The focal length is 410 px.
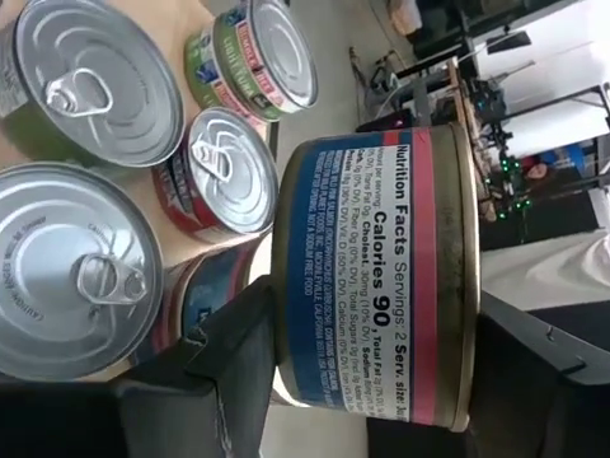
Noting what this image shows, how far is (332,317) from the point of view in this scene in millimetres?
88

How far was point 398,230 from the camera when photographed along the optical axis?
0.086m

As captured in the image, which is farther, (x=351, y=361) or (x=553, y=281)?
(x=553, y=281)

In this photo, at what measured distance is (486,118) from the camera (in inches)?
136.56

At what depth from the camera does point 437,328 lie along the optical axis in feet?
0.270

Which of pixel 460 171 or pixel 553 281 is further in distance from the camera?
pixel 553 281

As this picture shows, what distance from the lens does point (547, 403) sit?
0.198 feet

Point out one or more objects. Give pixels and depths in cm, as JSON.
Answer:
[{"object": "label wall", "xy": [361, 255], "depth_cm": 8.6}]

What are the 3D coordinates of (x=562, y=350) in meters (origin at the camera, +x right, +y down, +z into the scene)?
(0.042, 0.020, 0.065)

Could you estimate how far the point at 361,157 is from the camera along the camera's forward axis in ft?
0.322

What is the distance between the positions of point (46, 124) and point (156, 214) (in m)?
0.083

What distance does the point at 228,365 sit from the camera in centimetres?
6.4

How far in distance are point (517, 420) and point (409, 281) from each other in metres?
0.031

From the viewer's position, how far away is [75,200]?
17.7 centimetres

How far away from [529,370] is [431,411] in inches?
1.24

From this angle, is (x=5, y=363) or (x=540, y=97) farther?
(x=540, y=97)

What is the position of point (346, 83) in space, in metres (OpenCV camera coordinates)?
(0.342, -1.190, 3.358)

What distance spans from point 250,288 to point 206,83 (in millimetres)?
231
